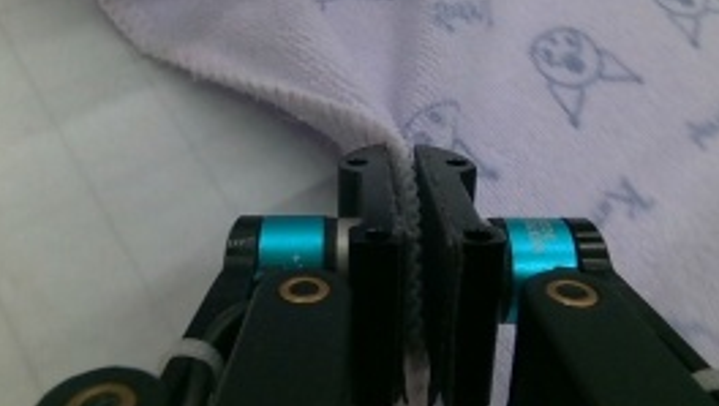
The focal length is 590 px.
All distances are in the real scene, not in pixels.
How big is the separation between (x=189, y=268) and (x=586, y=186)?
80mm

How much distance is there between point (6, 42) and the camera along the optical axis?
0.375 ft

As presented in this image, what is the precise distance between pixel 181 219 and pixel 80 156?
0.073ft

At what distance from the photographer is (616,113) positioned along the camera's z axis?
0.142m

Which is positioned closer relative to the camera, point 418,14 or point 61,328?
point 61,328

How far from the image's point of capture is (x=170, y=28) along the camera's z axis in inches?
4.33

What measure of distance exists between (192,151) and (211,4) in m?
0.030

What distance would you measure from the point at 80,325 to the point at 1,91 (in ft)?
0.162

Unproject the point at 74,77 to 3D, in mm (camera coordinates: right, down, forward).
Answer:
(-57, -25, 115)

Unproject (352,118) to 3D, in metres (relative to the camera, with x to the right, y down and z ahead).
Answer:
(-0.001, -0.014, 0.100)

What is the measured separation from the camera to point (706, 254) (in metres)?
0.118

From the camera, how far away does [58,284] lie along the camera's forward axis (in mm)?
96

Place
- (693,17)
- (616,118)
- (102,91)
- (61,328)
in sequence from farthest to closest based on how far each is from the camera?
(693,17), (616,118), (102,91), (61,328)

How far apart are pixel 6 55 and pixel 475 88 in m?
0.096

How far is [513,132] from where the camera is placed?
124 millimetres

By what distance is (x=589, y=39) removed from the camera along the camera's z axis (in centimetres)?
15.7

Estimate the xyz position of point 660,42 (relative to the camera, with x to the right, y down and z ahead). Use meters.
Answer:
(0.085, -0.045, 0.166)

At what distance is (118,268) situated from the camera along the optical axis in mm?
100

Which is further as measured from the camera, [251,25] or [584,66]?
[584,66]

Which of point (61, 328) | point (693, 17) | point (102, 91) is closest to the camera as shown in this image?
point (61, 328)

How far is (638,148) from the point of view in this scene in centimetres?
13.5

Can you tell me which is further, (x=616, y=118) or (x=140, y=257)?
(x=616, y=118)

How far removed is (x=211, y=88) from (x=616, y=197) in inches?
3.32
